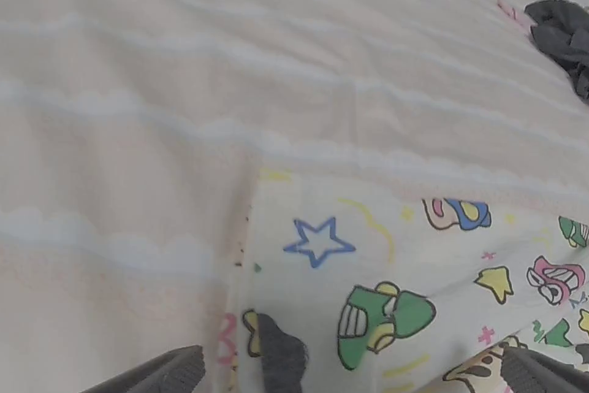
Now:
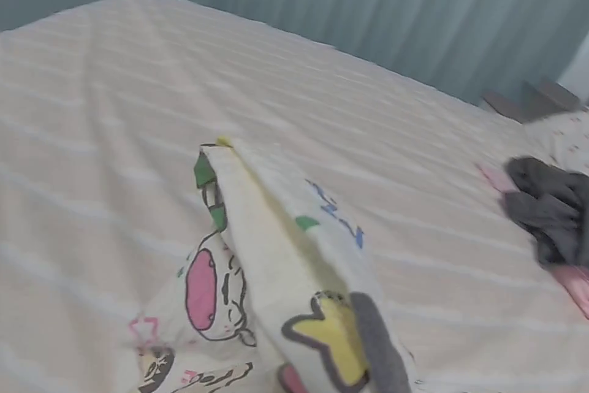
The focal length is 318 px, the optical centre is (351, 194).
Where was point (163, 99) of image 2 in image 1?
out of view
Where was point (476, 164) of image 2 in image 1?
[496, 2]
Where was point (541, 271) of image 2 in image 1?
[582, 103]
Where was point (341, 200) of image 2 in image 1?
[367, 7]
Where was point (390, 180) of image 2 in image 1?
out of view
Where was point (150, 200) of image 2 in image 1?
[132, 5]
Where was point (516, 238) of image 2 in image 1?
[553, 70]
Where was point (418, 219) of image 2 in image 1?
[453, 33]
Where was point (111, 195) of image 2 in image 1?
[83, 8]
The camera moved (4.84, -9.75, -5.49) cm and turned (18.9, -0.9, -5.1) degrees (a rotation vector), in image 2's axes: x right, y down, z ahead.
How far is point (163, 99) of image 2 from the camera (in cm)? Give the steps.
In image 1: out of view, so can't triangulate
Estimated depth ≈ 44.6 cm
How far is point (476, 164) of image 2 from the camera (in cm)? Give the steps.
In image 1: (496, 2)
Lens distortion: too large to triangulate
Estimated depth ≈ 73.0 cm
